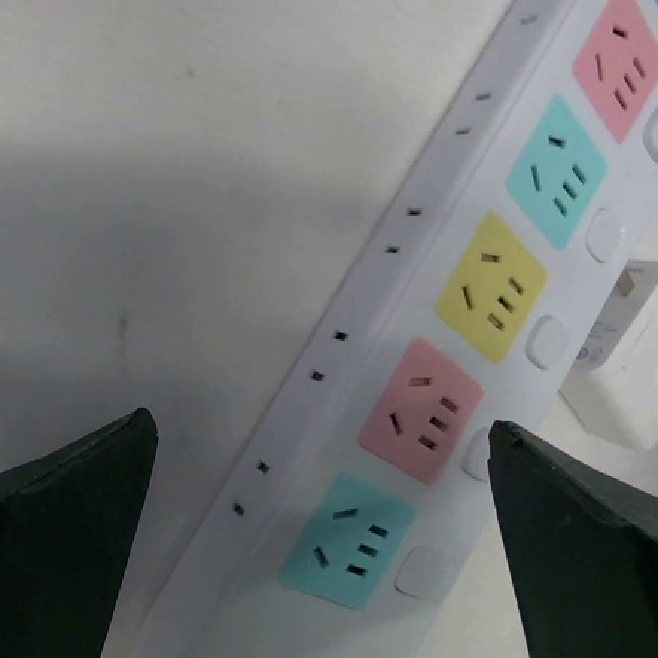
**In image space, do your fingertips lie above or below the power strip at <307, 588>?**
above

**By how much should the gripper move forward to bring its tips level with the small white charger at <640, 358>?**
0.058 m

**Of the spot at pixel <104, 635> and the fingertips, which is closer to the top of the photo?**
the fingertips

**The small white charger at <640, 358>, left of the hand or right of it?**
right

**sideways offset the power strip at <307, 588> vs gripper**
left 0.003 m

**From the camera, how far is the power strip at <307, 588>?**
0.158 m

